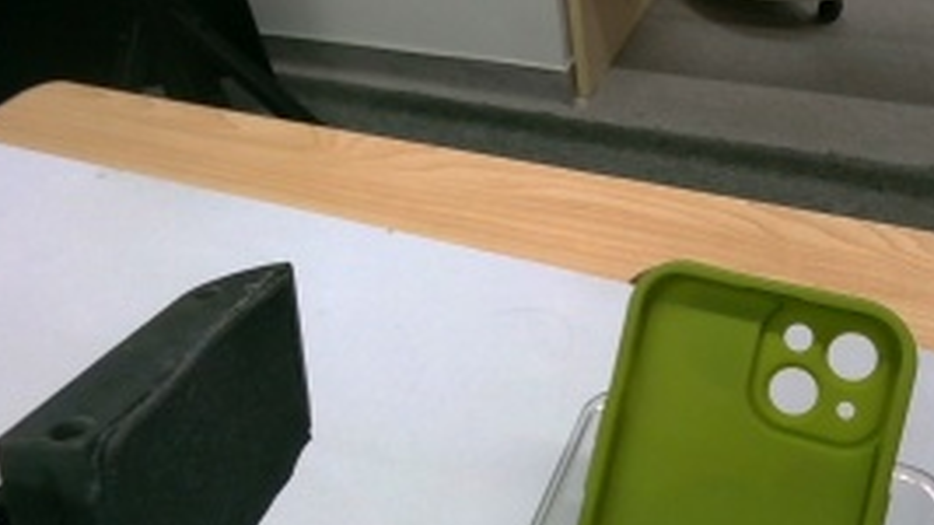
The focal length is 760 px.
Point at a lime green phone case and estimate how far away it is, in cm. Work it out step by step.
Pixel: (757, 400)
Opposite edges: (597, 456), (880, 521)
Size in the image = sqrt((880 - 597)^2 + (521 - 456)^2) = 290 px
Real size: about 7.4 cm
Distance from the camera = focal length * real size / size in the image = 760 * 7.4 / 290 = 19.4 cm
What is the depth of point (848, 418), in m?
0.199
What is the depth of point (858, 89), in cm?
156.5
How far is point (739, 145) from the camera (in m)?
1.472
